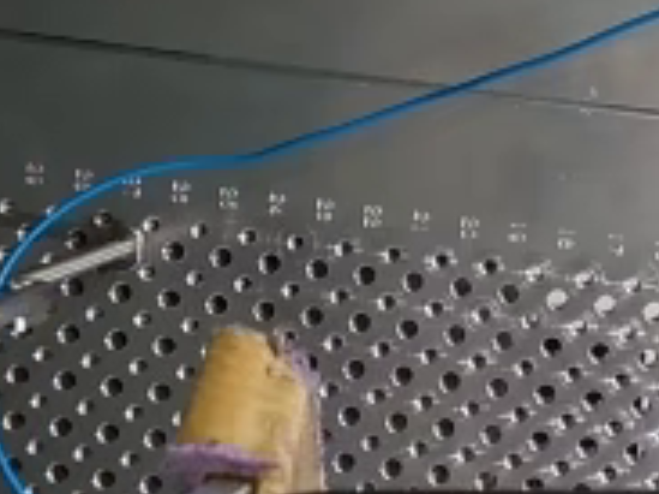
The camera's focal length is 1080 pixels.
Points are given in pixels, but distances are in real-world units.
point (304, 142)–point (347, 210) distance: 0.034 m.
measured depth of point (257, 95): 0.445 m.
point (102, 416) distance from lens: 0.476 m.
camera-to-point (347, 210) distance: 0.445 m.
